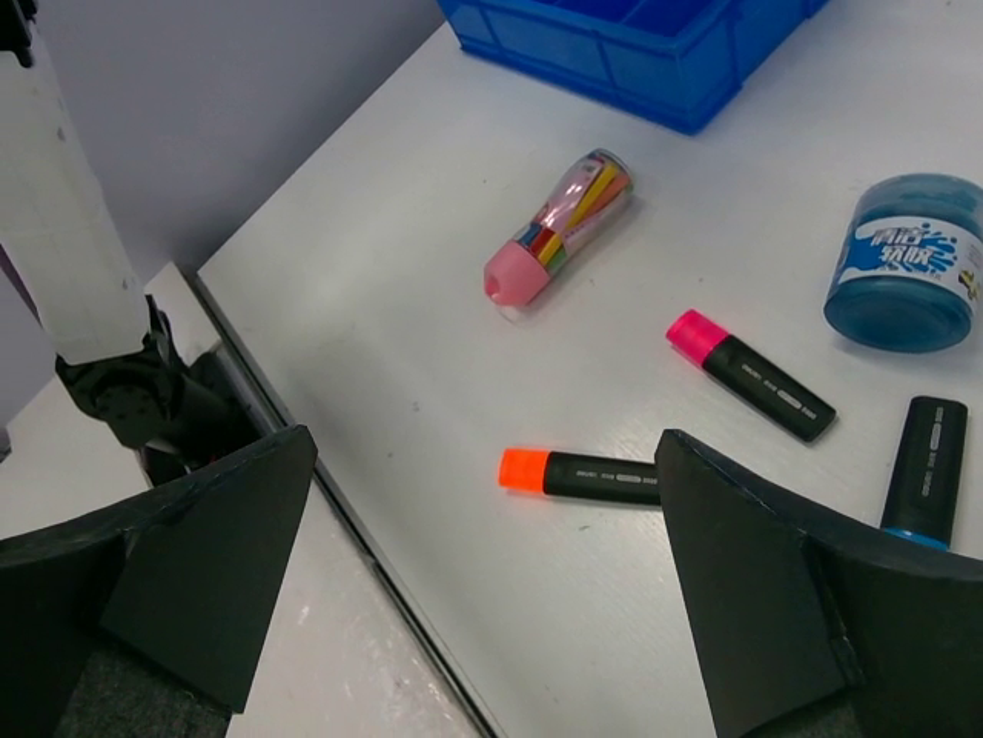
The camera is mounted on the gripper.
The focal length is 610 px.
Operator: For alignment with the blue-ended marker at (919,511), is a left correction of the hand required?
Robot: nope
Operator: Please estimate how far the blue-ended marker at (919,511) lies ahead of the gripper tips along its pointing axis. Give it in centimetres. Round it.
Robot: 5 cm
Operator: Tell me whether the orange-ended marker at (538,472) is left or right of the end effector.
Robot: right
